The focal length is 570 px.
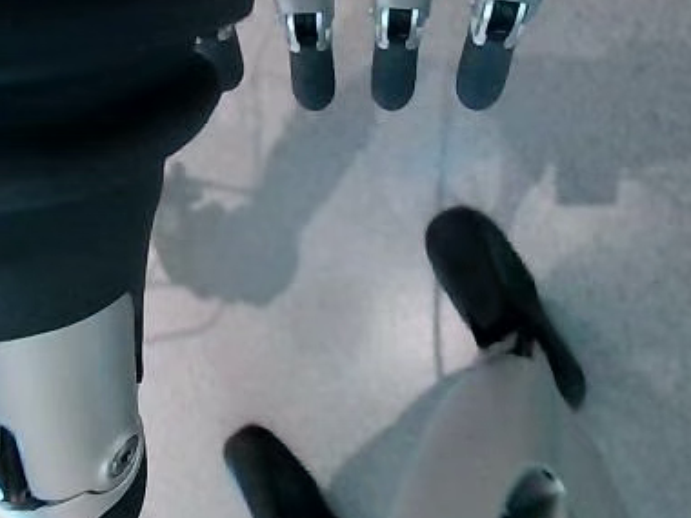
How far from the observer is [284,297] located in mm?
609

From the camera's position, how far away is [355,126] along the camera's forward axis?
56.7 cm

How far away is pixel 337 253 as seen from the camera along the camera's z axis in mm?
585

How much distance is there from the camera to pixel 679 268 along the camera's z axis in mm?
483

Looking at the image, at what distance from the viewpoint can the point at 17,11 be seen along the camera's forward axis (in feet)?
0.17

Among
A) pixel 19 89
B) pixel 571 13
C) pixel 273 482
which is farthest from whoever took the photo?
pixel 273 482

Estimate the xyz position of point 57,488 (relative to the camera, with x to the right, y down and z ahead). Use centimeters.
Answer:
(-5.1, 4.0, 10.4)

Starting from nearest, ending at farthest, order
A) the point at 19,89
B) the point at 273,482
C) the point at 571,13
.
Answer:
the point at 19,89, the point at 571,13, the point at 273,482

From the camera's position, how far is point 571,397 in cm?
50.4

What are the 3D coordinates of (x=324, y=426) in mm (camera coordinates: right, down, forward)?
(-22, 171, 605)

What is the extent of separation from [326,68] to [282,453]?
0.51 meters

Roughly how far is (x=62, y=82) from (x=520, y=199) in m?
0.50

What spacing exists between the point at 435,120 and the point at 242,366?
1.082ft

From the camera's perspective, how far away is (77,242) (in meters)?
0.08

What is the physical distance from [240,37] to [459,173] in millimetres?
277

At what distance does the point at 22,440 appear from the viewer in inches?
3.77

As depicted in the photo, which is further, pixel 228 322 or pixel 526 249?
pixel 228 322

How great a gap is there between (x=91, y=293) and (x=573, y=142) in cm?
48.8

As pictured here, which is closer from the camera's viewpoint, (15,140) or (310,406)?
(15,140)

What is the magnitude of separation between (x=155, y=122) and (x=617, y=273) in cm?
49.9

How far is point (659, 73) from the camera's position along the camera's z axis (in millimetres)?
471

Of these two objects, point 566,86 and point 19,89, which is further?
point 566,86

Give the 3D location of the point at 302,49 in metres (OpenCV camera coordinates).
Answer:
(-0.013, -0.065, 0.175)
